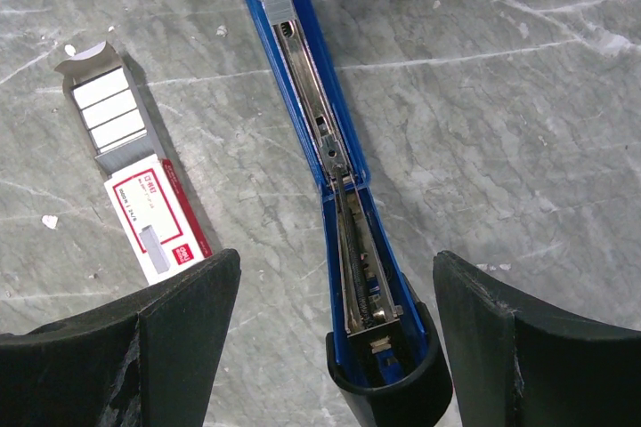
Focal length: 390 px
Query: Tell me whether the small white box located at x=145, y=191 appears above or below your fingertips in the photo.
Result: above
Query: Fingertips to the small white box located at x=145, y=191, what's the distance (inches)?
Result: 5.4 in
